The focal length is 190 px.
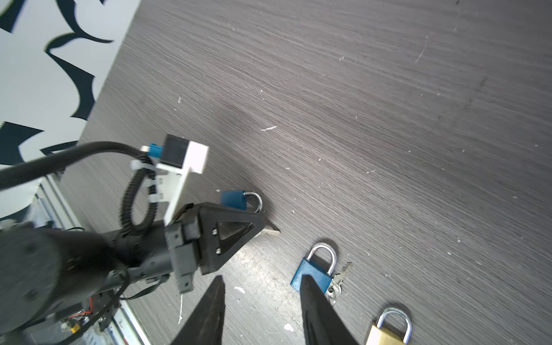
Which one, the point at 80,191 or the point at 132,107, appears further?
the point at 80,191

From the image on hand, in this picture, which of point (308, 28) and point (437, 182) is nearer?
point (437, 182)

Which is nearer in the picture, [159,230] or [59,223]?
[159,230]

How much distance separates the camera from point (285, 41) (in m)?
0.284

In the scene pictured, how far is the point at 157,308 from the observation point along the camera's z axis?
32.0 cm

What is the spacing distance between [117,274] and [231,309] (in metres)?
0.153

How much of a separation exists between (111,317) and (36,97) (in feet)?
1.570

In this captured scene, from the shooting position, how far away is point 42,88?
436mm

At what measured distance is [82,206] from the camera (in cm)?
43.4

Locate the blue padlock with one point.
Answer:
(313,273)

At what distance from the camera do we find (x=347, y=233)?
0.740 ft

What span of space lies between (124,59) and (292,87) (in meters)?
0.408

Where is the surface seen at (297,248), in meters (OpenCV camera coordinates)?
(0.043, 0.088, 0.245)

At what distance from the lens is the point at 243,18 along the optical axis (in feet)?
1.041

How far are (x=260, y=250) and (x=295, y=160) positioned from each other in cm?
12.4

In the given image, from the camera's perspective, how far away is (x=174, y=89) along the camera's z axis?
1.187 feet

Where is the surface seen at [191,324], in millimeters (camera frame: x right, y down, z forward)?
(-24, 47, 65)

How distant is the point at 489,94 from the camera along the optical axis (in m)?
0.192
